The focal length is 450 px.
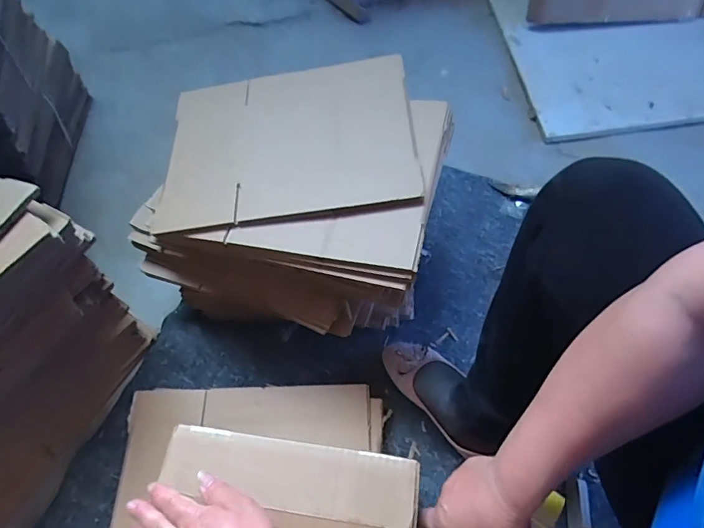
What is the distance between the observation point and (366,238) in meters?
0.60

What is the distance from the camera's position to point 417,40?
120.3cm

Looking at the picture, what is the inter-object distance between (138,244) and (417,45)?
0.88m

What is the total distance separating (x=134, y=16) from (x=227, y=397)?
120.5 centimetres

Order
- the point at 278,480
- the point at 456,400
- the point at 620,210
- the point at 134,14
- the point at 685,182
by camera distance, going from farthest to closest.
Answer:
the point at 134,14, the point at 685,182, the point at 456,400, the point at 278,480, the point at 620,210

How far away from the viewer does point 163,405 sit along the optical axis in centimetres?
71.6

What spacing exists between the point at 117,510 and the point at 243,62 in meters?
1.09

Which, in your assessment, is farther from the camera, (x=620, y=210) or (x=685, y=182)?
(x=685, y=182)

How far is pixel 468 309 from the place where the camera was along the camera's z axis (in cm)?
80.1

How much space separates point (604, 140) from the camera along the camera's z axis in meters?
0.97

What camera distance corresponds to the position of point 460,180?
0.93 meters

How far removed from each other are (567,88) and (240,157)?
812 mm

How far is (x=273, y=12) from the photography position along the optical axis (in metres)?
1.33

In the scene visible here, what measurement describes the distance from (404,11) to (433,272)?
2.947 feet

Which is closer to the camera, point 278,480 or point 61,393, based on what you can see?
point 278,480

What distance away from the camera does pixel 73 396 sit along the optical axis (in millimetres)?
757

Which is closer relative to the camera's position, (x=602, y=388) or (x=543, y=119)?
(x=602, y=388)

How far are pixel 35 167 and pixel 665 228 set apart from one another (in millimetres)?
1056

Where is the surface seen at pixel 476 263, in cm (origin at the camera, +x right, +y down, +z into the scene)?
(23.3, -0.1, 84.1)

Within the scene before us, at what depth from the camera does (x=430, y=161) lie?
613mm

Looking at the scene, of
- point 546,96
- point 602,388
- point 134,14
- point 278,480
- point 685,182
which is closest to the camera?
point 602,388

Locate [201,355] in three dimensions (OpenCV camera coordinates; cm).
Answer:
(-26.4, 16.0, 79.0)

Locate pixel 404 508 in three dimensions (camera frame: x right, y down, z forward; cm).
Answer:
(4.9, 23.0, 42.3)
